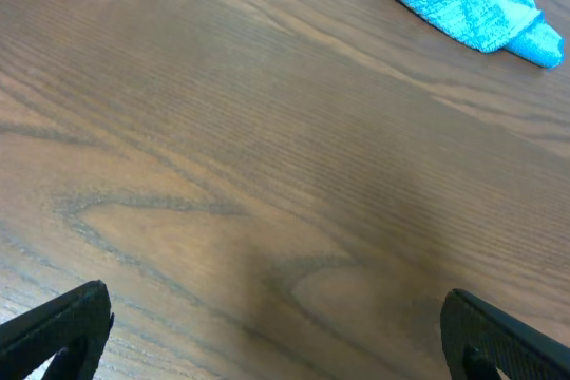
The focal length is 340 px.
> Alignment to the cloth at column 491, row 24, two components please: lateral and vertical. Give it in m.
right by 0.219 meters, up by 0.080 meters
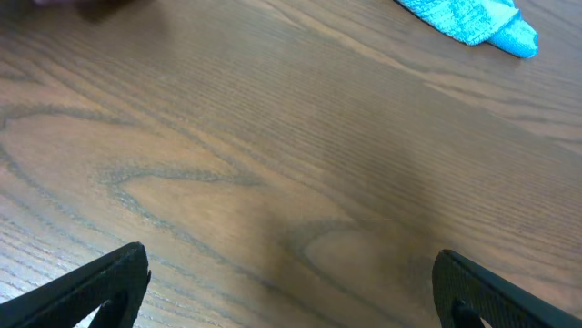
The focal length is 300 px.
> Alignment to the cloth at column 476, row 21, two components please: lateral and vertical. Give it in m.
right by 0.219 meters, up by 0.080 meters
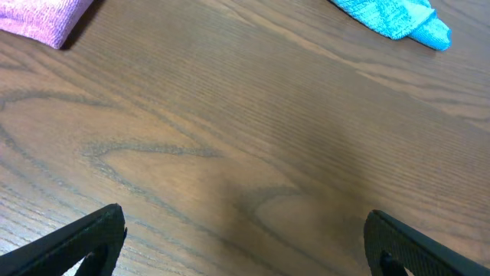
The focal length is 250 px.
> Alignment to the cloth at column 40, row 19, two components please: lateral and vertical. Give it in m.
left by 0.192 meters, up by 0.075 meters
